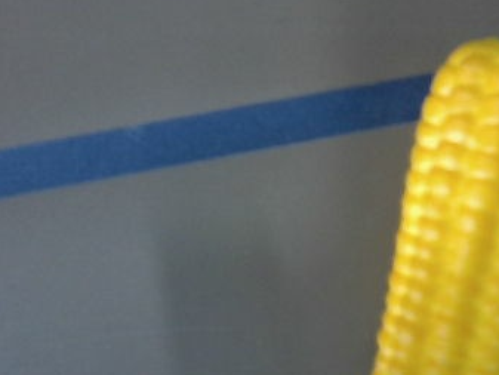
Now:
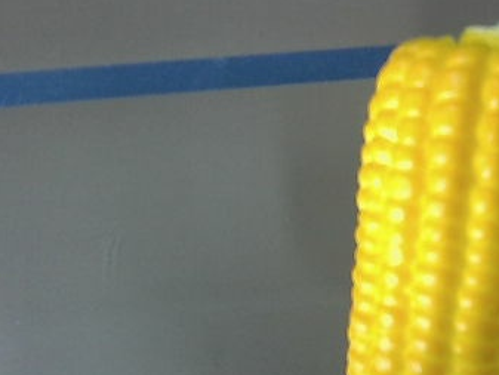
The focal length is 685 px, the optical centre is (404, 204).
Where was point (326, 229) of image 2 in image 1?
[315, 346]
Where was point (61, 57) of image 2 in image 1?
out of view
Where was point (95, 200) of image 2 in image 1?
out of view
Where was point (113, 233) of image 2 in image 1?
out of view
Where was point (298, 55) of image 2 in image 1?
[249, 110]
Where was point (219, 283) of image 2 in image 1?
out of view
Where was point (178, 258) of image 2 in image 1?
out of view
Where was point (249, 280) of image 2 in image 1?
out of view
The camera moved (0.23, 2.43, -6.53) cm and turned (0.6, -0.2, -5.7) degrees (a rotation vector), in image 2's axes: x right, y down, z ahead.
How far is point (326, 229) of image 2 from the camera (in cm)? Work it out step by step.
Match in image 1: (315, 346)
Lens distortion: small
Without the rotation = (315, 346) rotated by (-0.6, 0.2, 5.7) degrees = (303, 344)
Disparity in y = 344 - 229 = 115 px
Pixels from centre = 344 - 204 = 140 px
Depth = (focal length * move down - pixels from centre * move ahead) / disparity = (685 * 2.43 - 140 * (-6.53)) / 115 = (1664.55 - (-914.2)) / 115 = 2578.75 / 115 = 22.4 cm
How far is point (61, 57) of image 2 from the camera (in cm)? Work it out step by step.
Match in image 1: out of view, so can't triangulate
Depth by eye: about 20.6 cm
